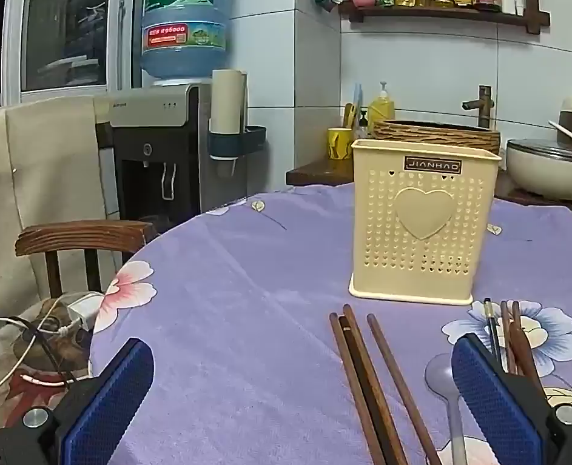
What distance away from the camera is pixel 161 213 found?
41.32 inches

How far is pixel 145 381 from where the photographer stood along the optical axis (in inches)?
3.97

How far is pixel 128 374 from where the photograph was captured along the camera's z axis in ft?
0.299

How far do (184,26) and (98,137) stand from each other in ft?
1.368

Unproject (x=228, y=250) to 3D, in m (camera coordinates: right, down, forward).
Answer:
(-0.076, 0.023, 0.495)

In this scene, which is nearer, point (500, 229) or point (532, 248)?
point (532, 248)

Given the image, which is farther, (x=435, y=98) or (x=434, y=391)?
(x=435, y=98)

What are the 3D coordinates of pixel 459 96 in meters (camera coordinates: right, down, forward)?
(0.615, -0.489, 1.163)

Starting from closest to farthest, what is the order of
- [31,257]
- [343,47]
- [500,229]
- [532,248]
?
[532,248] → [500,229] → [31,257] → [343,47]

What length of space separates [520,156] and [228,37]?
0.924 metres

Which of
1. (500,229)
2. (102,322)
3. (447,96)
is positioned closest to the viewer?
(102,322)

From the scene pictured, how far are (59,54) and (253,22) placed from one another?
61.2 centimetres

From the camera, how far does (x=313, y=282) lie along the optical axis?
0.409 meters

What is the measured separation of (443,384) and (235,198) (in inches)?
37.67

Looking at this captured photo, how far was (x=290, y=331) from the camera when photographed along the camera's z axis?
1.058 ft

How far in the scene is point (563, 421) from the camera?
0.181 ft

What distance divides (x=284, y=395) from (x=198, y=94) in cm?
81.7

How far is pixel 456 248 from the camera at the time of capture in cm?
33.6

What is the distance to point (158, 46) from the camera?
2.913 ft

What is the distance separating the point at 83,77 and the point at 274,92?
606 mm

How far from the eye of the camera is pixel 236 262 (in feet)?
1.503

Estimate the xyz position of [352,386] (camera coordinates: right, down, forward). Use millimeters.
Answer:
(47, 111, 249)

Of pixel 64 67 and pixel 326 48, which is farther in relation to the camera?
pixel 326 48
